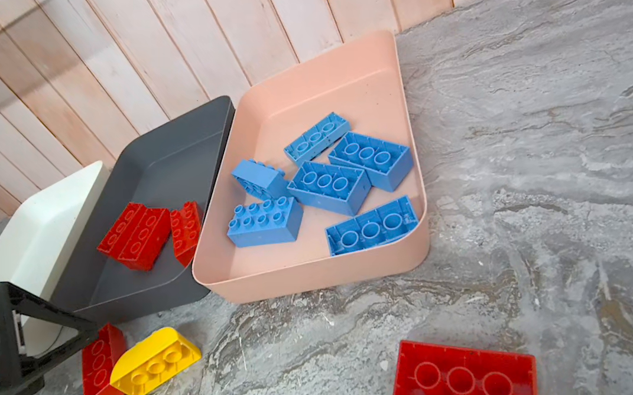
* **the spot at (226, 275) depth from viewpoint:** 34.0 cm
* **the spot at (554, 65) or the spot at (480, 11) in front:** The spot at (554, 65)
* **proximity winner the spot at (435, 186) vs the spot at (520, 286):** The spot at (520, 286)
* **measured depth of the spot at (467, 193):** 30.2 cm
